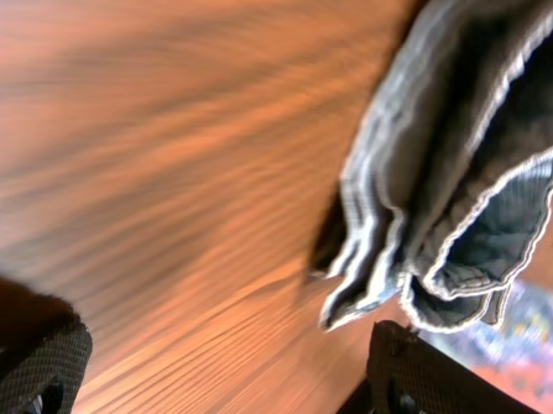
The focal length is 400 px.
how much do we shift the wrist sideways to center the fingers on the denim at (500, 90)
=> 10.1 centimeters to the right or so.
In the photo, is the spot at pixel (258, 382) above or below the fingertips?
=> In the photo, the spot at pixel (258, 382) is below the fingertips.
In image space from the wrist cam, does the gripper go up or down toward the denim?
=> Go up to aim at the denim.
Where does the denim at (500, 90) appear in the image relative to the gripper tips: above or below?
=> The denim at (500, 90) appears above the gripper tips in the image.
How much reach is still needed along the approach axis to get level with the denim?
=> About 7.8 centimeters along the axis.
